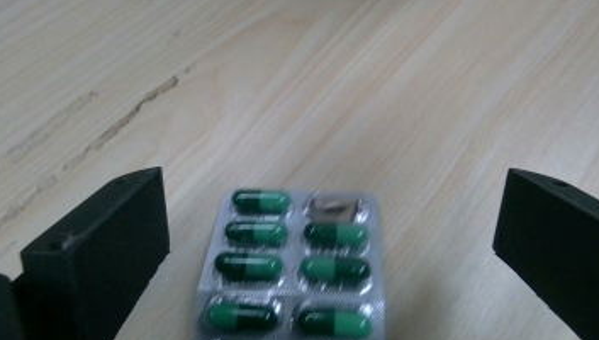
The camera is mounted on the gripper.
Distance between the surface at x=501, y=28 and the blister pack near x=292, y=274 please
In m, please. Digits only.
0.150
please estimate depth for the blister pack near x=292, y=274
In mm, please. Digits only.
116
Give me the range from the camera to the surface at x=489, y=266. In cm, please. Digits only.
12.6
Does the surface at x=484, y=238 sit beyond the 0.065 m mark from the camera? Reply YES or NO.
YES.
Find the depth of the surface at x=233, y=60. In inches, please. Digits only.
6.7
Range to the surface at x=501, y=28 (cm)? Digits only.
17.1
